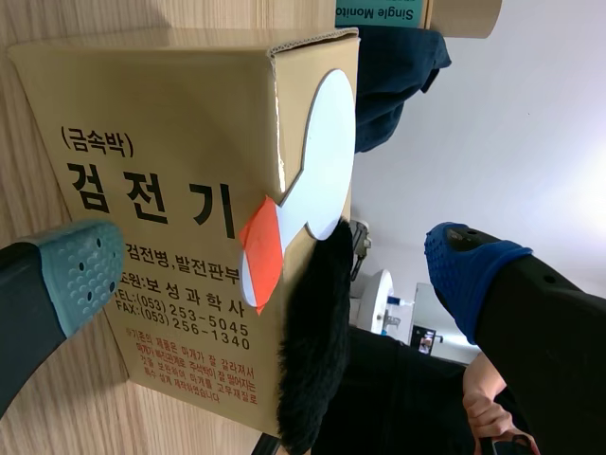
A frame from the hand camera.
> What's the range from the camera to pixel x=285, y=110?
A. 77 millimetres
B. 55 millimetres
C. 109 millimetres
C
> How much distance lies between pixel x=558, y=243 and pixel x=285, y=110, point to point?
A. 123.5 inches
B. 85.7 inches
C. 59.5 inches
B
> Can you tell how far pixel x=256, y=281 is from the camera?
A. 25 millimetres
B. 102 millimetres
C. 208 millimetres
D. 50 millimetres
B
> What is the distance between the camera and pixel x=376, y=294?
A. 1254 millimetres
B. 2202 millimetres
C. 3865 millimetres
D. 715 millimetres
B
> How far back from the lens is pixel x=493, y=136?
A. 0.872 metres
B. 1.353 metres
B
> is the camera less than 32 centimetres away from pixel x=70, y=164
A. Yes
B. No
A
